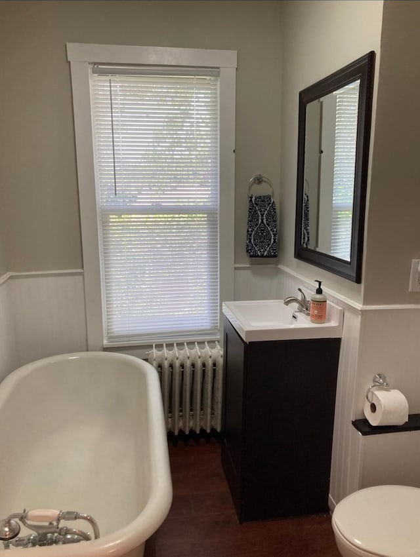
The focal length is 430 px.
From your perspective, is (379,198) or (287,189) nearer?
(379,198)

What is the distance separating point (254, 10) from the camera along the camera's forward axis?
246 cm

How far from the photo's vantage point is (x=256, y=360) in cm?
186

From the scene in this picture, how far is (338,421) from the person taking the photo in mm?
1934

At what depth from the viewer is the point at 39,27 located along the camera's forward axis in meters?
2.29

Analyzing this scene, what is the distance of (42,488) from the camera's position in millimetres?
1992

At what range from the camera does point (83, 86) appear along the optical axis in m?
2.36

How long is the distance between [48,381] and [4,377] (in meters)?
0.23

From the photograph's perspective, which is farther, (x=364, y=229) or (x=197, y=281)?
(x=197, y=281)

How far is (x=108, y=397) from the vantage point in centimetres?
249

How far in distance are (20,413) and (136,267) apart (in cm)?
101

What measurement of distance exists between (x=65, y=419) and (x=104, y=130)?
1651 mm

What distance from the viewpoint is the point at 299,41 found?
89.0 inches

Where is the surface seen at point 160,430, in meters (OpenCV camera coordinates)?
(-0.20, 0.62, 1.76)

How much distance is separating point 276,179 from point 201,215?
1.69ft

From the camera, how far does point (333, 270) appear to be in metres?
1.90

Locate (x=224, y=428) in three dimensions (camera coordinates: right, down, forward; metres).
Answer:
(0.08, 0.82, 2.34)

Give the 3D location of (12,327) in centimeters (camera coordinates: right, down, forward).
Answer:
(-113, 28, 246)

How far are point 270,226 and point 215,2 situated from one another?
1.29 meters

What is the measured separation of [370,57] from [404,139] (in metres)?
0.32

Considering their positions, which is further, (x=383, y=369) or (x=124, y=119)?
(x=124, y=119)
